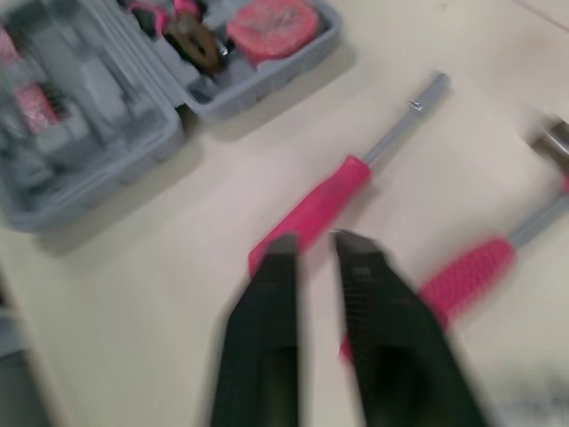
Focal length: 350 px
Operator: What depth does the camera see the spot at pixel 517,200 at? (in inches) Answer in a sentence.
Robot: In this image, the depth of the spot at pixel 517,200 is roughly 7.1 inches.
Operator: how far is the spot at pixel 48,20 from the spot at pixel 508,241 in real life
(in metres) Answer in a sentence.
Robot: The estimated distance from the spot at pixel 48,20 to the spot at pixel 508,241 is 0.354 metres.
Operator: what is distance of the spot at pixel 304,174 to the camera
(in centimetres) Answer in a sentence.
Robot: In this image, the depth of the spot at pixel 304,174 is roughly 19.8 centimetres.
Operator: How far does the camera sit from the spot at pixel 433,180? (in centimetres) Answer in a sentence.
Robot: The spot at pixel 433,180 lies at roughly 18.8 centimetres from the camera.
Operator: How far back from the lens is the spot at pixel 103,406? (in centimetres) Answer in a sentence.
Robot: The z-distance from the camera to the spot at pixel 103,406 is 17.3 centimetres.
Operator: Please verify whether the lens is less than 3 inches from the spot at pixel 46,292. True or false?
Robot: False
